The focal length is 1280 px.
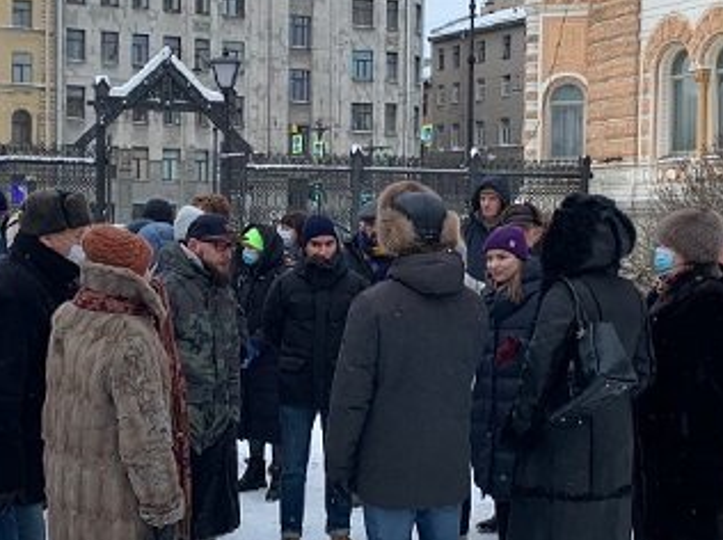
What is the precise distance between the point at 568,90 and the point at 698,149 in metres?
5.05

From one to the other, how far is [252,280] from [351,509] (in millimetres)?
1842

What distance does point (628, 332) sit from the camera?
4928mm

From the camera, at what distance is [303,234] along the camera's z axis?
23.3 ft

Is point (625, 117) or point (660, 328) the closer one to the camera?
point (660, 328)

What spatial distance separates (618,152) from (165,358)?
79.6 ft

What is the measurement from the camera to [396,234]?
4.72 metres

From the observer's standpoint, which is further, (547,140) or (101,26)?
(101,26)

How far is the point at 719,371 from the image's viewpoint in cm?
520

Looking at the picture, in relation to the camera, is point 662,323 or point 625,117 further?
point 625,117

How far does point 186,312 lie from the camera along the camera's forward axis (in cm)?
571

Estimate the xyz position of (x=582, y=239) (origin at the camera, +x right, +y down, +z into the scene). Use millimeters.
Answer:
(850, -119, 4925)

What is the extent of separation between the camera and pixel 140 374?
14.1ft

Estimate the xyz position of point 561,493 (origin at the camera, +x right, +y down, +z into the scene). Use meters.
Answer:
(0.76, 0.84, 4.85)

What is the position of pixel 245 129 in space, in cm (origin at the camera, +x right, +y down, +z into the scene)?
(-635, -774, 7011)

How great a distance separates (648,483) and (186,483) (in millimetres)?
1972

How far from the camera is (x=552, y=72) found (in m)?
29.6

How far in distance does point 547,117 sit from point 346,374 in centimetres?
2597

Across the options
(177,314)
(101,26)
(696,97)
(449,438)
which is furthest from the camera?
(101,26)

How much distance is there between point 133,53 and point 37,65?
505 centimetres

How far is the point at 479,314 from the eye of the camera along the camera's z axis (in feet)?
15.8

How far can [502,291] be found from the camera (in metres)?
6.30

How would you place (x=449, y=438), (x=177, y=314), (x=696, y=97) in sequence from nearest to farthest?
1. (x=449, y=438)
2. (x=177, y=314)
3. (x=696, y=97)
